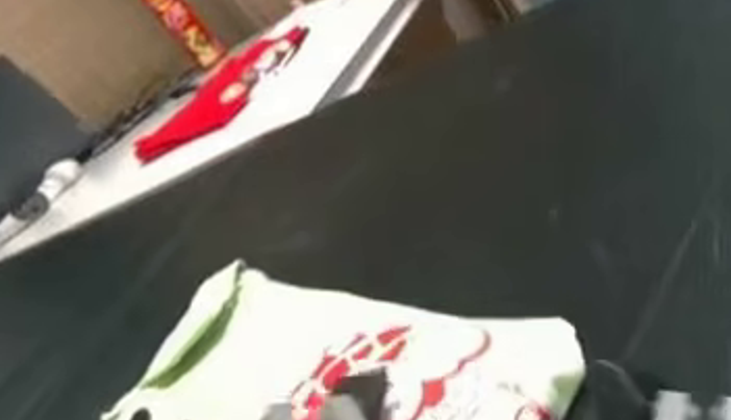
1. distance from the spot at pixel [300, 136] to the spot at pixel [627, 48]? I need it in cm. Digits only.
36
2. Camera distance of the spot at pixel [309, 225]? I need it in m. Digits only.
0.50
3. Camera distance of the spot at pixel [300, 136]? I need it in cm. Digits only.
67
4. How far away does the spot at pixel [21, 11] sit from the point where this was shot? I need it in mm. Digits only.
1881
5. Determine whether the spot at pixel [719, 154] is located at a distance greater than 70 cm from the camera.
no
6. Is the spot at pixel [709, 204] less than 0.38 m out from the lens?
yes
